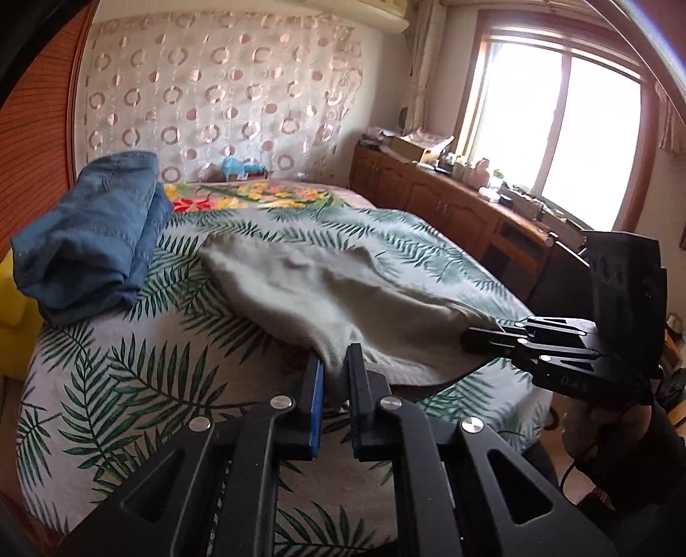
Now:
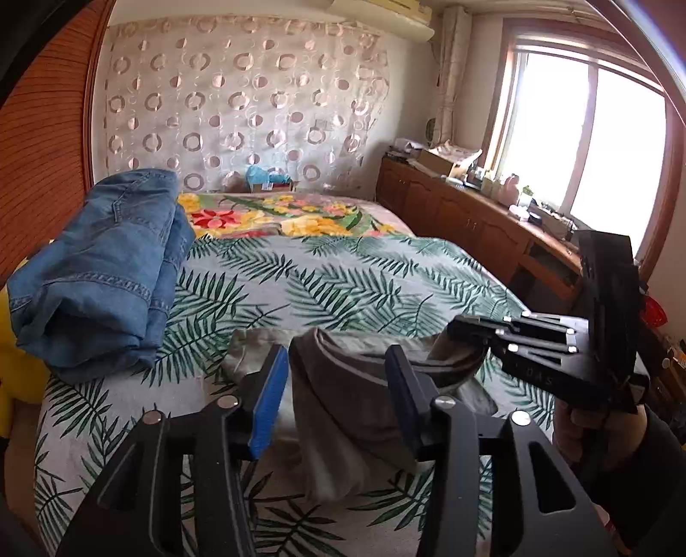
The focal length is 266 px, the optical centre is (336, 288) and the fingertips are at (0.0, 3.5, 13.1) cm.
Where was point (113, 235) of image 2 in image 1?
[105, 199]
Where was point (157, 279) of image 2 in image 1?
[140, 235]
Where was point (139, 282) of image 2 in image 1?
[127, 232]
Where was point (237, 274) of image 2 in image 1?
[209, 236]
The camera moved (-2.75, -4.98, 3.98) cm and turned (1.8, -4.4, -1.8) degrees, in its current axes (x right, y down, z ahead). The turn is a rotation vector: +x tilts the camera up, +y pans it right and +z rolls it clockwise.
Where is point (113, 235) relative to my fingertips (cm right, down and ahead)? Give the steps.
In image 1: (105, 199)
Lens distortion: too large to triangulate
Estimated depth ≈ 17.4 cm
Right of the camera ≈ -20.2 cm
Down from the camera ≈ -4.8 cm
Offset = (right, down, depth) − fingertips = (-20.2, -4.8, 17.4) − (0.0, 3.5, 13.1) = (-20.2, -8.3, 4.3) cm
Between the fingers? no
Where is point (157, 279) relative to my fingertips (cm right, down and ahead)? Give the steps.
In image 1: (140, 235)
Lens distortion: too large to triangulate
Estimated depth ≈ 21.6 cm
Right of the camera ≈ -17.4 cm
Down from the camera ≈ -0.9 cm
Offset = (right, down, depth) − fingertips = (-17.4, -0.9, 21.6) − (0.0, 3.5, 13.1) = (-17.4, -4.4, 8.5) cm
Between the fingers? no
